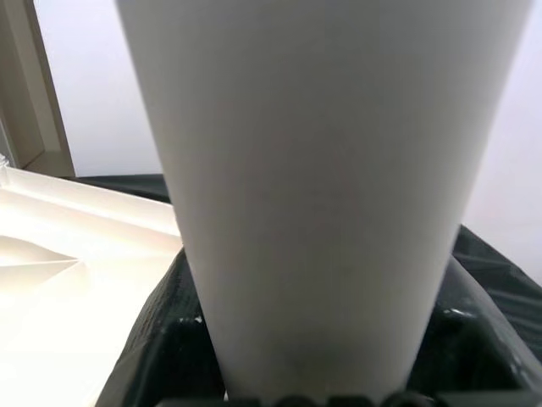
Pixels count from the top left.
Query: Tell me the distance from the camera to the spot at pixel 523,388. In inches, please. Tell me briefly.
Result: 2 inches from the camera.
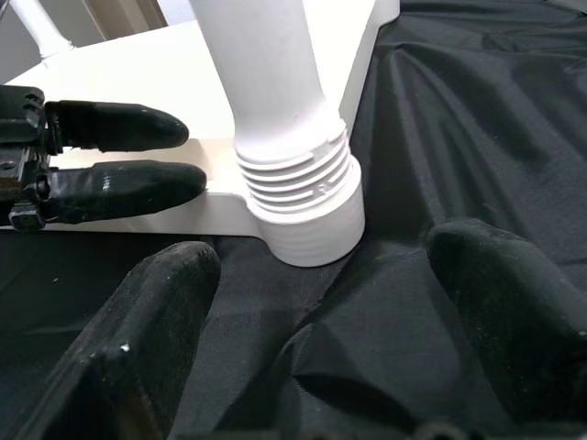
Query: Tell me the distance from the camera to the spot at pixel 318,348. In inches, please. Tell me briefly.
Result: 6 inches from the camera.
